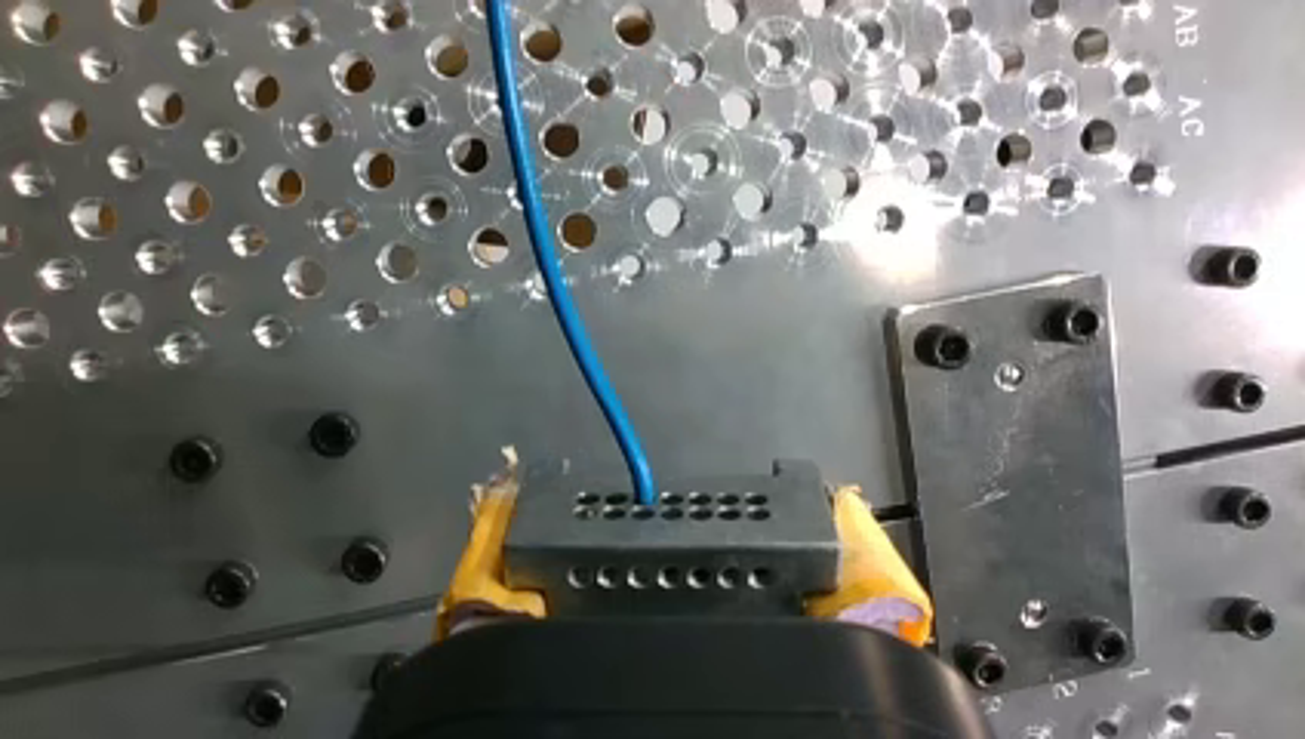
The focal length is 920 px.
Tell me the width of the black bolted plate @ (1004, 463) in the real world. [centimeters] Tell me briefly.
From the image, the width of the black bolted plate @ (1004, 463) is estimated at 5.2 cm.
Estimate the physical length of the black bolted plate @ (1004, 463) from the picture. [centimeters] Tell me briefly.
The longest measurement of the black bolted plate @ (1004, 463) is around 9.9 cm.
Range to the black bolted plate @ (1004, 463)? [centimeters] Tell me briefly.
The depth of the black bolted plate @ (1004, 463) is 22.1 cm.
